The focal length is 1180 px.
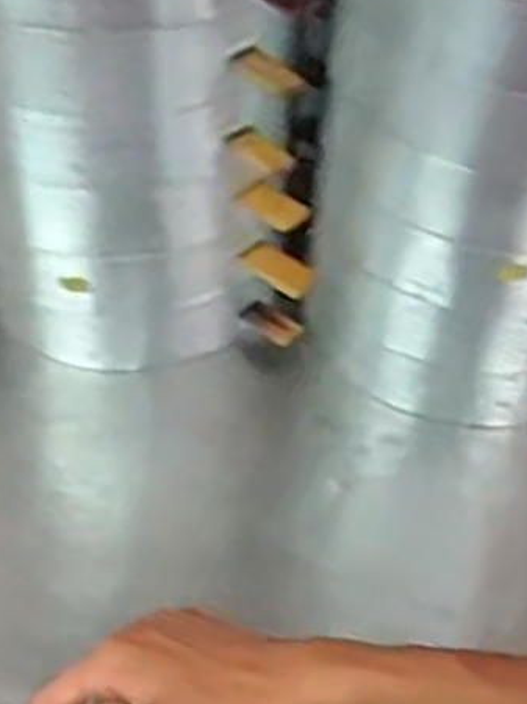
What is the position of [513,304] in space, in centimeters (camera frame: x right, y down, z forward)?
(18.6, -3.5, 87.8)

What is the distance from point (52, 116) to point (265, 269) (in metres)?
0.223

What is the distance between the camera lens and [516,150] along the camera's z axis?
0.768 metres

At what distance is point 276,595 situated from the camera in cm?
87.6

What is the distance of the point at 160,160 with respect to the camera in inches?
34.69

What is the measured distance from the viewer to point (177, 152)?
0.883m

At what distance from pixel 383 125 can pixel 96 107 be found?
0.652ft

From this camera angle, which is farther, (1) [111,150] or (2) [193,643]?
(1) [111,150]

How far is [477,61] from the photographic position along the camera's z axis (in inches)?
29.44

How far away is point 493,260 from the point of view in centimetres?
84.8

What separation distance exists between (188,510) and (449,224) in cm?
29.9

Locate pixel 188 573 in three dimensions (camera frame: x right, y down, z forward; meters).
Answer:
(-0.056, 0.165, 0.880)

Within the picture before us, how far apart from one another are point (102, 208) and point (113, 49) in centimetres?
12.2

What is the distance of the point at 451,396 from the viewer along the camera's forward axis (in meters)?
0.954

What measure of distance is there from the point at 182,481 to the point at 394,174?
0.970 ft

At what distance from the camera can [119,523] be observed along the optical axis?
91.2 cm

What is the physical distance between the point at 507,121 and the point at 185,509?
38.4cm

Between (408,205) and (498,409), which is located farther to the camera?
(498,409)

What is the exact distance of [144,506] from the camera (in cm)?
92.1

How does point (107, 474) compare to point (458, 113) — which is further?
point (107, 474)

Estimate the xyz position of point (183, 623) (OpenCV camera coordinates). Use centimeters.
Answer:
(-3.5, 12.0, 51.9)

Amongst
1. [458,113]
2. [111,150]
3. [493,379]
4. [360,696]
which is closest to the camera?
[360,696]

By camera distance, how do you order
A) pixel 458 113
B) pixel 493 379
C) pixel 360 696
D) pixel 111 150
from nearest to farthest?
pixel 360 696 → pixel 458 113 → pixel 111 150 → pixel 493 379
